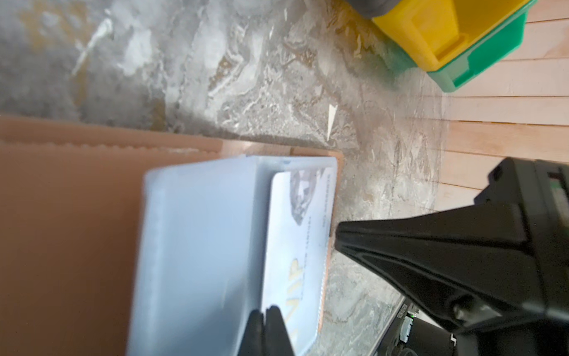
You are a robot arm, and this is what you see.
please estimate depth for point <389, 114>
24.4 centimeters
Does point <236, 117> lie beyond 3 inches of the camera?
Yes
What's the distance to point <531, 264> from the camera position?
12.0 centimeters
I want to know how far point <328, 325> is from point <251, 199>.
14.8 centimeters
